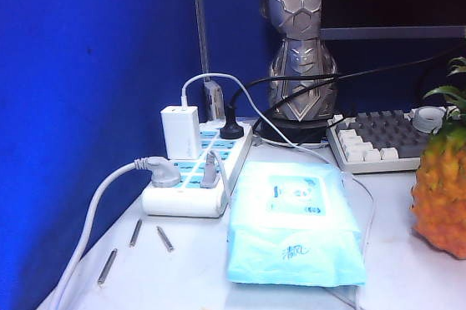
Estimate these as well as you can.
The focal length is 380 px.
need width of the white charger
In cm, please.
4.9 centimetres
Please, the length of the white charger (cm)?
7.5 centimetres
